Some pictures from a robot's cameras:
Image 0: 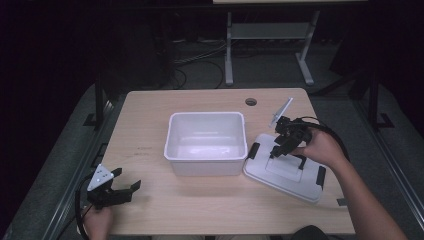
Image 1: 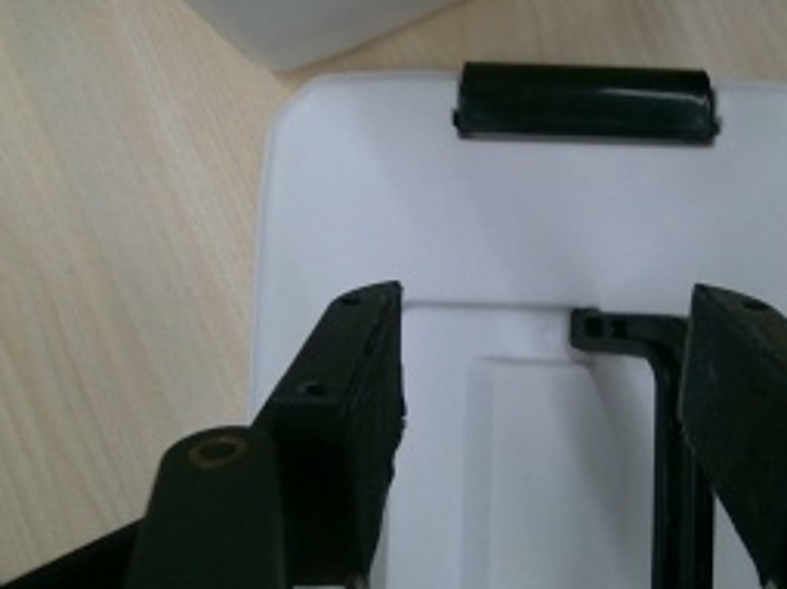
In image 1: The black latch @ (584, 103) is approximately 2.0 centimetres in width.
